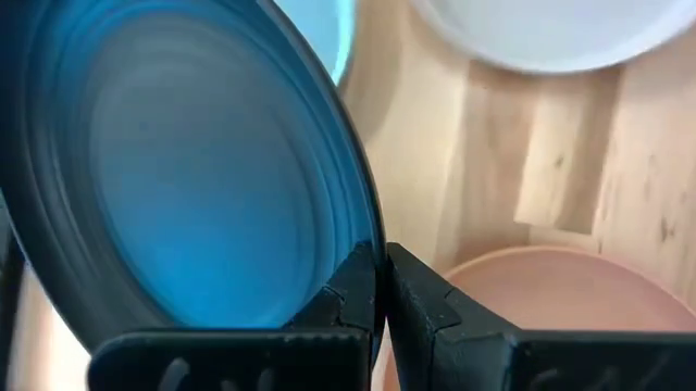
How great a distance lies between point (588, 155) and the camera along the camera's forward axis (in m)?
0.210

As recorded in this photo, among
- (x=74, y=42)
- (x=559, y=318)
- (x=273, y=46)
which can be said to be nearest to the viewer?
(x=273, y=46)

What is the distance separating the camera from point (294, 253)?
0.126 metres

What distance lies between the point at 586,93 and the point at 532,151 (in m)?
0.046

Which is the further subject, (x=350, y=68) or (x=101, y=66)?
(x=350, y=68)

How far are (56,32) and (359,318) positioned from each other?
0.169 meters

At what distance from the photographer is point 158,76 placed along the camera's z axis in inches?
5.29

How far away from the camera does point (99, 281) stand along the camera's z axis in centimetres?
17.8

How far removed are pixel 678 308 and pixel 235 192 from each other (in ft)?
0.819

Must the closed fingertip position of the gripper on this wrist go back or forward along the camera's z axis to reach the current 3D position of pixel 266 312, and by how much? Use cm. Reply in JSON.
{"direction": "forward", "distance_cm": 3.2}

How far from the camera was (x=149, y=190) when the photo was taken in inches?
6.25

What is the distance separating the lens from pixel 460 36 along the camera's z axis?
222 mm

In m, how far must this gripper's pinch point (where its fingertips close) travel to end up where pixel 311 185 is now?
0.033

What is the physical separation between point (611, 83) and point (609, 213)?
0.078 m

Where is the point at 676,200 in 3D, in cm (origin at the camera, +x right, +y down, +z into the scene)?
(18.8, 0.1, 20.0)

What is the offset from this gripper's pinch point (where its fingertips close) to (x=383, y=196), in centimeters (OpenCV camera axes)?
(1.2, -2.1, 12.4)

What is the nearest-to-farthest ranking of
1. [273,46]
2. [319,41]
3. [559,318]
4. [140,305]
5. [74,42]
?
[273,46] < [74,42] < [140,305] < [559,318] < [319,41]

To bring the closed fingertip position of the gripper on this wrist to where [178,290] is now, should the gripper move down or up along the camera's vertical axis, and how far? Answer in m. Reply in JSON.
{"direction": "down", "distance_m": 0.024}

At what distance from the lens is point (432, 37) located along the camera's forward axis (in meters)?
0.228

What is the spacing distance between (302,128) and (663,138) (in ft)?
0.715

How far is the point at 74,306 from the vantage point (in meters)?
0.177

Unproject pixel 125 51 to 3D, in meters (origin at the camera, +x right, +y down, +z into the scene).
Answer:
(-0.088, -0.057, 0.136)

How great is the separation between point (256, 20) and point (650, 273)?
0.246 meters

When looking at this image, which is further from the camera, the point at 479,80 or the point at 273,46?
the point at 479,80

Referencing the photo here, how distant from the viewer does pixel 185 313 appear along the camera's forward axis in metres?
0.164

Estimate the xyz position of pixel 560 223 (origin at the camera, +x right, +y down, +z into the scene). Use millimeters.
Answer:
(128, 15, 212)

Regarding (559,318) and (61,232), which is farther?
(559,318)
